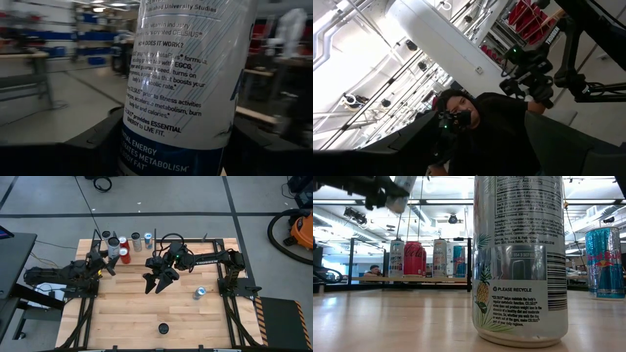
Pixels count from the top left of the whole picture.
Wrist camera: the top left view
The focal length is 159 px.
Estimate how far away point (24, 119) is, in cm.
205.3
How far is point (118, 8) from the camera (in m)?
4.801
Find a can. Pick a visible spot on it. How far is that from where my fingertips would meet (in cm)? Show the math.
Where the fingertips would meet: at (172, 117), depth: about 11.0 cm
Can: at (181, 83), depth: about 6.4 cm
Ahead = object depth - fingertip depth = 6.4 - 11.0 = -4.6 cm
Right of the fingertips: about -0.1 cm
Down from the fingertips: about -2.1 cm
Distance = sqrt(ahead^2 + right^2 + down^2) = sqrt((-4.6)^2 + (-0.1)^2 + (-2.1)^2) = 5.1 cm
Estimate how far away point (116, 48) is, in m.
4.143
